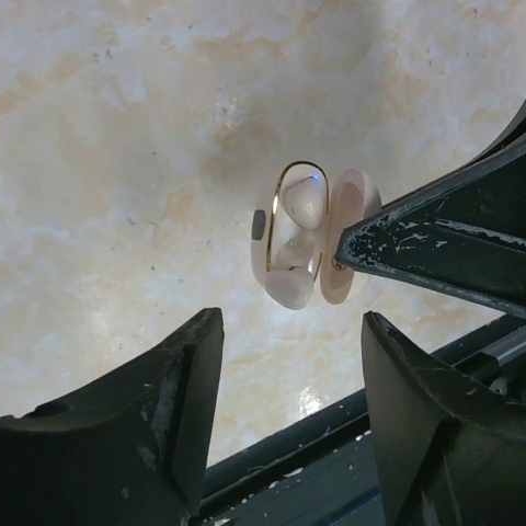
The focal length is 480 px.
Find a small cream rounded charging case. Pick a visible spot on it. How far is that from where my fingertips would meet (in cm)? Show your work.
Where the fingertips would meet: pixel (288, 324), depth ~ 14.9 cm
Small cream rounded charging case: pixel (305, 213), depth ~ 17.8 cm
Forward = object depth - fingertip depth = 17.8 - 14.9 = 2.9 cm
Right of the fingertips ~ 0.6 cm
Down from the fingertips ~ -3.8 cm
Total distance = sqrt(forward**2 + right**2 + down**2) = sqrt(2.9**2 + 0.6**2 + (-3.8)**2) = 4.8 cm
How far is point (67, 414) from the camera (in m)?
0.070
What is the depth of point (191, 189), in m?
0.278
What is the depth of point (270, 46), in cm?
27.9
